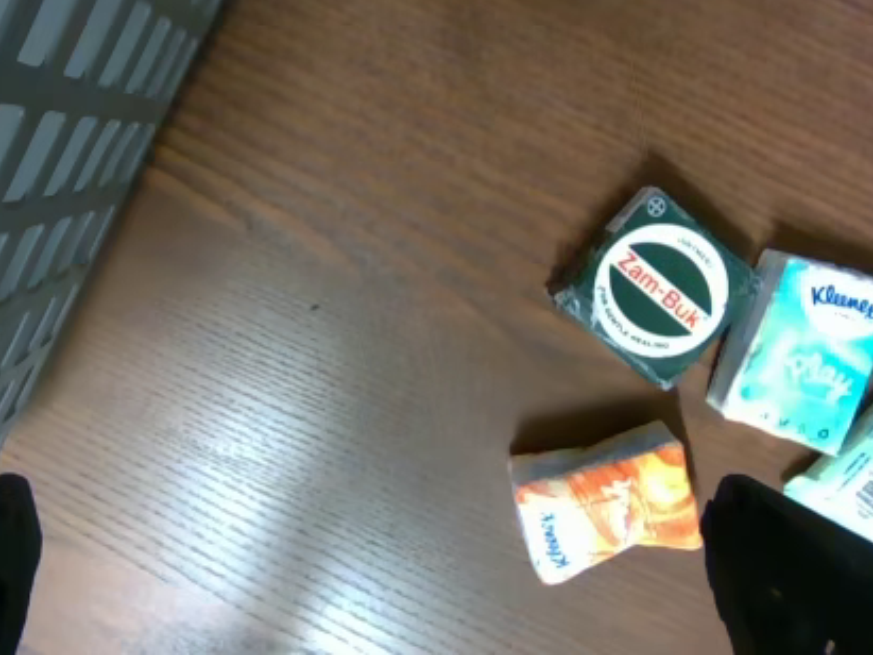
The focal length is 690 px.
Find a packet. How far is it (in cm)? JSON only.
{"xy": [602, 496], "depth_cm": 28.9}
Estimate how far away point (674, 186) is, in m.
0.31
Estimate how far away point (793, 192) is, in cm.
30.6
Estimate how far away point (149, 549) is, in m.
0.34
